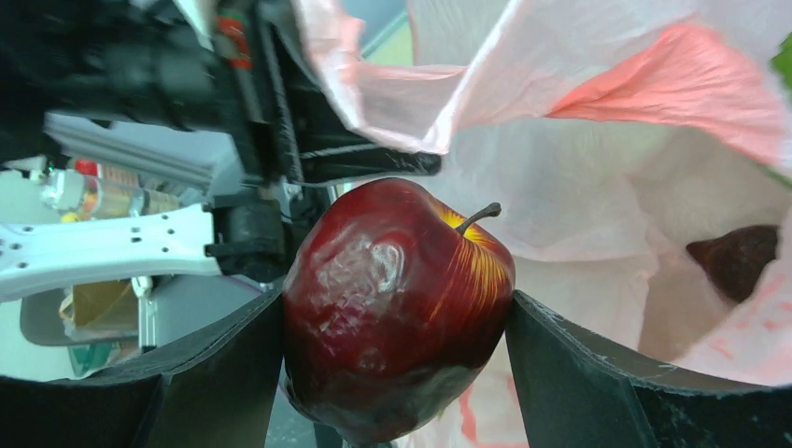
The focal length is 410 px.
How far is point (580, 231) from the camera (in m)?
0.333
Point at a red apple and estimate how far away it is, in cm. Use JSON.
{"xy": [400, 282], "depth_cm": 10.6}
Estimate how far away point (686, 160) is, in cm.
29.7
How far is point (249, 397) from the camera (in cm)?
10.0
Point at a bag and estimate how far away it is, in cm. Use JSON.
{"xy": [598, 107], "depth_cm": 13.5}
